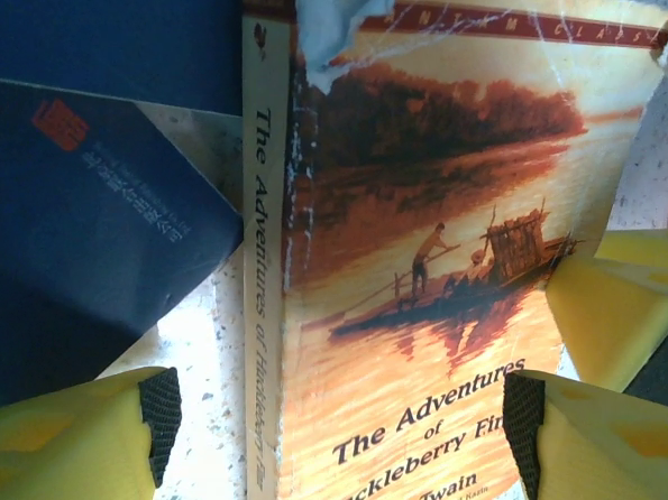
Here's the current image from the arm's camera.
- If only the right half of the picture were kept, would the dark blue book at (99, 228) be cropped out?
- Yes
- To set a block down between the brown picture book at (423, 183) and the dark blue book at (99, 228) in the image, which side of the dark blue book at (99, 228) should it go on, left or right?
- Right
